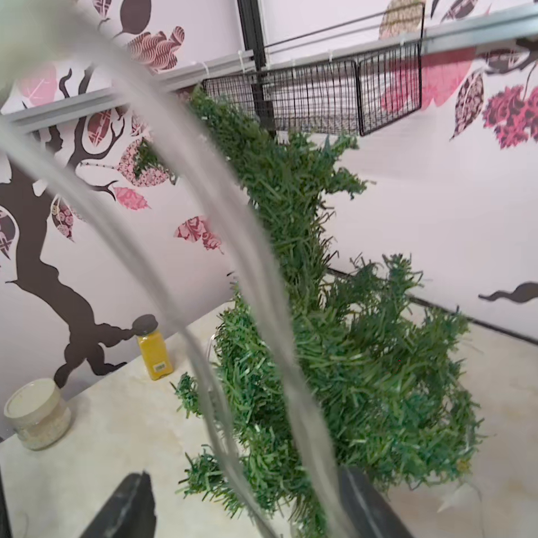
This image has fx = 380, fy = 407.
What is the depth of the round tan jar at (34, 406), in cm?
57.6
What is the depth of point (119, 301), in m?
0.777
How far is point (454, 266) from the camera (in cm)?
68.7
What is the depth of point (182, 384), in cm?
29.9
